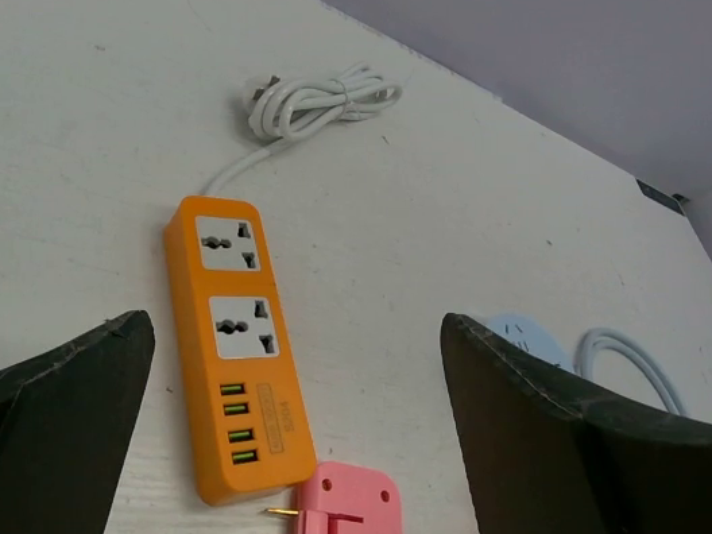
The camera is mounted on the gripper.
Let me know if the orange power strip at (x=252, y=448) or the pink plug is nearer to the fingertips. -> orange power strip
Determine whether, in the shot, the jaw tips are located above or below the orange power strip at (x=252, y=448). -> above
